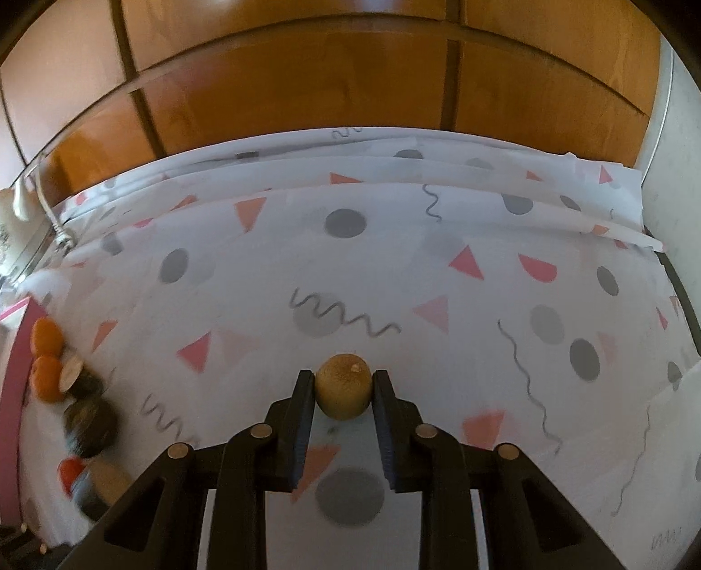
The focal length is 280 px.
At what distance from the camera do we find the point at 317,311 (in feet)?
0.532

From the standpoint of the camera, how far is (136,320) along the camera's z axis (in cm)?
16.1

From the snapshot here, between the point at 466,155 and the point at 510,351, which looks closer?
the point at 510,351

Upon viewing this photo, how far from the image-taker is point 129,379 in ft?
0.433

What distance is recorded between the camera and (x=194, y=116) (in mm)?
263

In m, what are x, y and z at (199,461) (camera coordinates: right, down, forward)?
(-0.045, 0.052, 0.062)

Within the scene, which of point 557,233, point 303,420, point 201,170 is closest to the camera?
point 303,420

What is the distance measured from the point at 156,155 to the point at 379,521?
461mm

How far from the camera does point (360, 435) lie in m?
0.117

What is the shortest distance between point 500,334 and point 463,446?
0.095 metres

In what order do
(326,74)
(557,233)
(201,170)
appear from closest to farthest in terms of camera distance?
(557,233) < (326,74) < (201,170)

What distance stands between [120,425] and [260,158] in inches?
11.72

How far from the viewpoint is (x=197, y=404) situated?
0.126 meters

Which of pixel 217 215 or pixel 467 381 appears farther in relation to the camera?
pixel 217 215

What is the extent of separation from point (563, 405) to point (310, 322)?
6.30 inches

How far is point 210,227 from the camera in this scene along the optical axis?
19.8 centimetres

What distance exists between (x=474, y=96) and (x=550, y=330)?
0.272m

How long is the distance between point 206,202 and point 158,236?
0.183 ft

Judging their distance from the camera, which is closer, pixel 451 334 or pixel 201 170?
pixel 451 334

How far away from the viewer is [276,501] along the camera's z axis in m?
0.095

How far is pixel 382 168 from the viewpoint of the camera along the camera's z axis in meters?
0.245

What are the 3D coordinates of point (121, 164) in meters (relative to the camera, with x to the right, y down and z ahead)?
(-0.348, -0.196, 0.288)

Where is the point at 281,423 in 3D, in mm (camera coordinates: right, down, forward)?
(-23, 45, 81)
